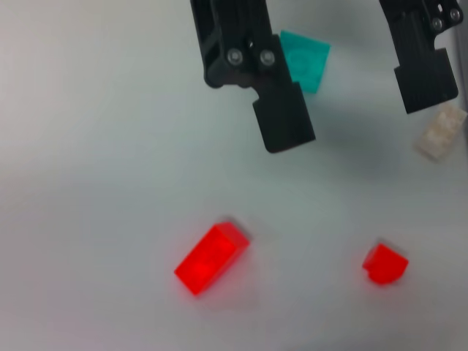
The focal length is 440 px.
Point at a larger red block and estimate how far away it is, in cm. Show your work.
Position in the image: (213, 257)
Endpoints: (185, 287), (238, 228)
Span in pixels = √((238 - 185)² + (287 - 228)²) = 79 px
Actual span ≈ 4.0 cm
Distance from the camera = focal length × actual span / span in pixels = 440 × 4.0 / 79 = 22.3 cm
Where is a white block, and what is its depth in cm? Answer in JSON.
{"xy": [440, 138], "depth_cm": 24.8}
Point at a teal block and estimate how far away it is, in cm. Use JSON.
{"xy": [306, 60], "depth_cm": 26.1}
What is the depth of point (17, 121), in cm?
24.6
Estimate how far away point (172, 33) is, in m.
0.279
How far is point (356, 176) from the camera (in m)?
0.245
